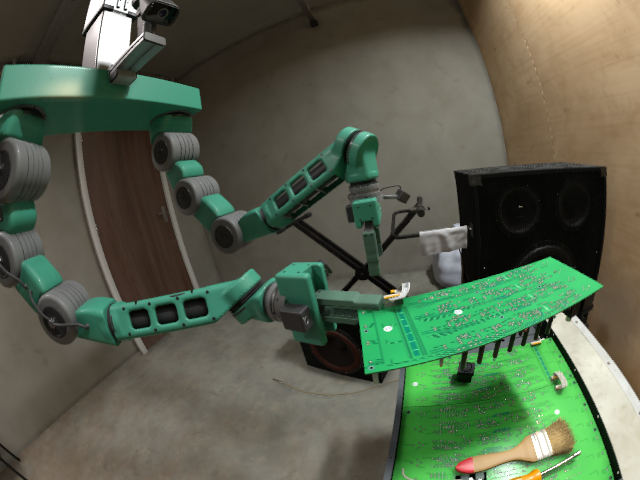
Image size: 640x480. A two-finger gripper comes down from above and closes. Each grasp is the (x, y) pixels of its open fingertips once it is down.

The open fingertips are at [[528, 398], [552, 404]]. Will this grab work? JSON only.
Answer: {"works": false, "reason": "misses"}

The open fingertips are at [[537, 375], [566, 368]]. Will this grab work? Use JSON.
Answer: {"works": false, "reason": "misses"}

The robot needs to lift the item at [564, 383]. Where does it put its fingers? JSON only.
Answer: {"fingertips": [[551, 373], [565, 393]]}

